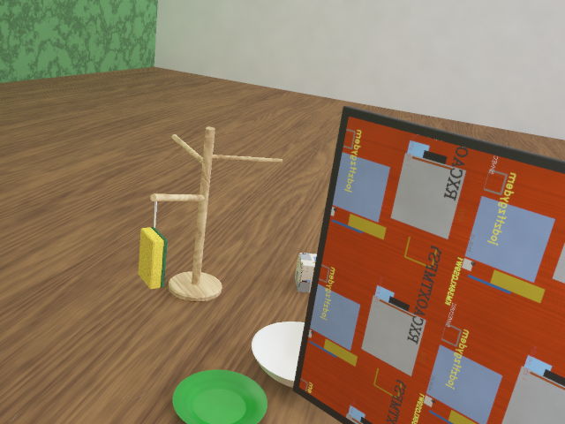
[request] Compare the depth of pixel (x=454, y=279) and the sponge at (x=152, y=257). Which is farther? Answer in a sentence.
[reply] Seen from the camera, of pixel (x=454, y=279) and the sponge at (x=152, y=257) the further one is the sponge at (x=152, y=257).
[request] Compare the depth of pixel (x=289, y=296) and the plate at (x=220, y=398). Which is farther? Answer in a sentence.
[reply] Seen from the camera, of pixel (x=289, y=296) and the plate at (x=220, y=398) the further one is pixel (x=289, y=296).
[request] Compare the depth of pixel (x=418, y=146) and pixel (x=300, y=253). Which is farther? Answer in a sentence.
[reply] Seen from the camera, of pixel (x=418, y=146) and pixel (x=300, y=253) the further one is pixel (x=300, y=253).
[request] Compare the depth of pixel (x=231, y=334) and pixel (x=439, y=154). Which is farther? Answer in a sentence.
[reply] Seen from the camera, of pixel (x=231, y=334) and pixel (x=439, y=154) the further one is pixel (x=231, y=334).
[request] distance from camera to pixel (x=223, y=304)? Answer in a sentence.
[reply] The estimated depth of pixel (x=223, y=304) from the camera is 1.09 metres.
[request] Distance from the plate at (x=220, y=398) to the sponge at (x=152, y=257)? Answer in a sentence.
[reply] The straight-line distance between the sponge at (x=152, y=257) and the plate at (x=220, y=398) is 0.25 metres.
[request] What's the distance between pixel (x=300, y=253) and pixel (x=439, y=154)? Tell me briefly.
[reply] distance from pixel (x=300, y=253) to pixel (x=439, y=154) is roughly 0.74 metres
